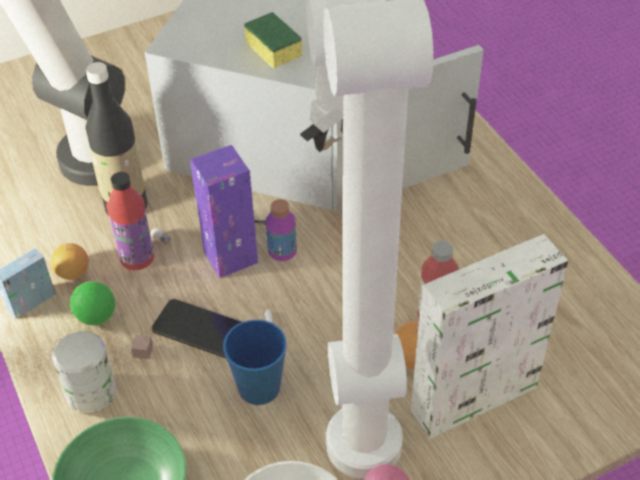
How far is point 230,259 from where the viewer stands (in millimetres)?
1686

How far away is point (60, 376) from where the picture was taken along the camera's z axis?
1.48 m

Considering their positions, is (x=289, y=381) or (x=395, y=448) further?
(x=289, y=381)

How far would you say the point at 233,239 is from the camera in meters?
1.66

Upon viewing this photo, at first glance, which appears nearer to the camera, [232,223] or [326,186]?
[232,223]

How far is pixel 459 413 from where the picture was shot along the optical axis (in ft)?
4.88

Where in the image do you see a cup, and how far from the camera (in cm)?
[256,353], 155.4 cm

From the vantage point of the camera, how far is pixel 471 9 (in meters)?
3.59

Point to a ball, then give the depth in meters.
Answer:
(92, 303), 1.596 meters

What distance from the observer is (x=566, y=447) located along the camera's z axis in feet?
4.88

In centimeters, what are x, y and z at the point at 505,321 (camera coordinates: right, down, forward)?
(24.4, 10.7, 136.8)

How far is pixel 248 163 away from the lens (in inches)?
70.56

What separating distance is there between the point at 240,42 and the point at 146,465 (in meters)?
0.69

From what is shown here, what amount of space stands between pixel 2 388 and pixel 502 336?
5.169ft

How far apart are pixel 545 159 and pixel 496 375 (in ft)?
5.67

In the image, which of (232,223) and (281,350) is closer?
(281,350)

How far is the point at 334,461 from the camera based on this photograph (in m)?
1.46

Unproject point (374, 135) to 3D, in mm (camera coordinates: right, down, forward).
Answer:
(53, -102, 1010)

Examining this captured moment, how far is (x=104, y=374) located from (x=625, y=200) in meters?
1.91
